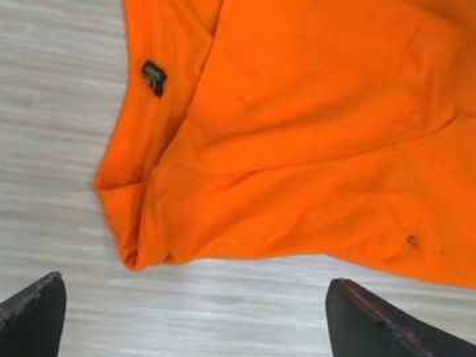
**After a pan to centre the small black label at (155, 77) that stops halfway, on which side of centre does the small black label at (155, 77) remain, right or left?**
left

**Where should a highlight box go to cover the small black label at (155, 77), right or left?**
left

**If this photo were rotated 180 degrees, which side would the orange cloth at (363, 107) be on, left or right?**
left

